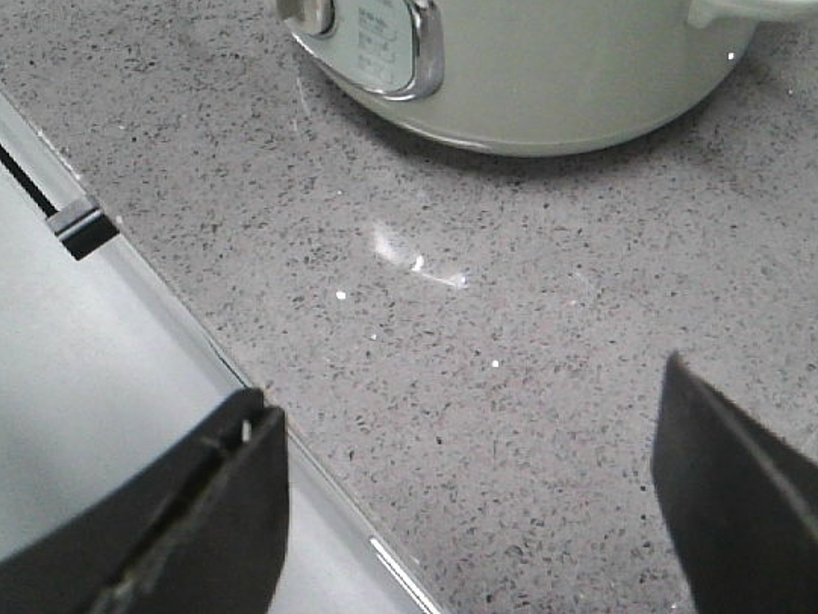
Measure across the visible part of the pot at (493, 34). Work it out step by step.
Physical size ≈ 20.3 cm
Edge pixels: (282, 21), (796, 21)
Size in the image = 796 − 282 = 514 px
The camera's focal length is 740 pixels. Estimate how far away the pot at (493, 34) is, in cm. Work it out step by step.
Depth = focal length × physical size ÷ size in the image = 740 × 20.3 ÷ 514 = 29.2 cm
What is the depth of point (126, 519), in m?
0.078
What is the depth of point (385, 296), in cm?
32.5
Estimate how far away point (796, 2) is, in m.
0.255
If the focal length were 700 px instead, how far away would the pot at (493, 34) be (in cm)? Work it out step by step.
Depth = focal length × physical size ÷ size in the image = 700 × 20.3 ÷ 514 = 27.6 cm
